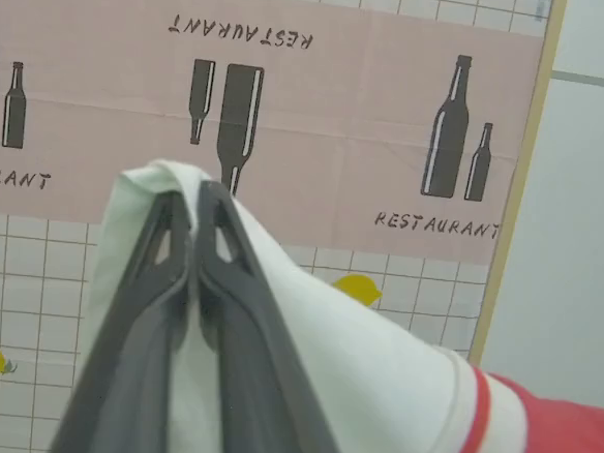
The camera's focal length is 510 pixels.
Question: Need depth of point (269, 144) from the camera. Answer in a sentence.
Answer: From the lens, point (269, 144) is about 63.7 cm away.

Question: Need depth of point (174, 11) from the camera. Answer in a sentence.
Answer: From the lens, point (174, 11) is about 55.4 cm away.

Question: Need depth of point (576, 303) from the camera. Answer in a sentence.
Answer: From the lens, point (576, 303) is about 110.0 cm away.

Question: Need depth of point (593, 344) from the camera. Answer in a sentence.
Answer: From the lens, point (593, 344) is about 114.1 cm away.

